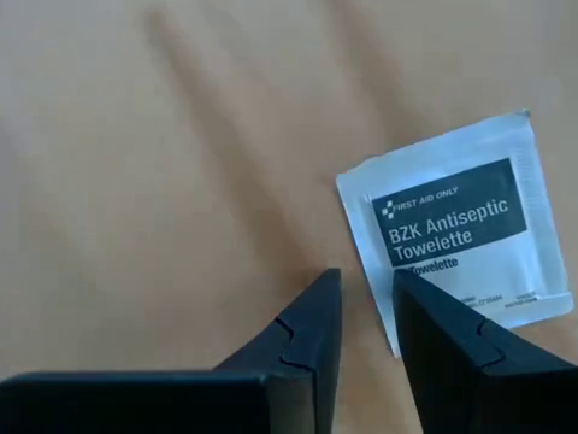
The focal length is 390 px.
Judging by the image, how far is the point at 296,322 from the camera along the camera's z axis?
0.242 ft

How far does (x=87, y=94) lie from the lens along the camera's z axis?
0.297 feet

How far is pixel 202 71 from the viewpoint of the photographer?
88 mm

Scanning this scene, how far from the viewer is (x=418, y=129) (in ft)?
0.28

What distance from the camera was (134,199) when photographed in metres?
0.10

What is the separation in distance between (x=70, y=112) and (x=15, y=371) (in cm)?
6.7

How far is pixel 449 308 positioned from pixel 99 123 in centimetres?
8.6

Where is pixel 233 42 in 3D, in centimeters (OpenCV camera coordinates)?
(-1.2, -3.7, 8.6)

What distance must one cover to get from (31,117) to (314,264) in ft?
0.23

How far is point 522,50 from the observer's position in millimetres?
80

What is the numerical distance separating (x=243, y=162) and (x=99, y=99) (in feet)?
0.11

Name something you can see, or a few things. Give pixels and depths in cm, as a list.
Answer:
- white towelette packet (454, 223): 8.9 cm

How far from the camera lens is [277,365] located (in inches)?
2.32

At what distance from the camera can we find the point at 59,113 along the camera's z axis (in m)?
0.09

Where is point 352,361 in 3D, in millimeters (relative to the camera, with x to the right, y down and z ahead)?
(16, 37, 99)
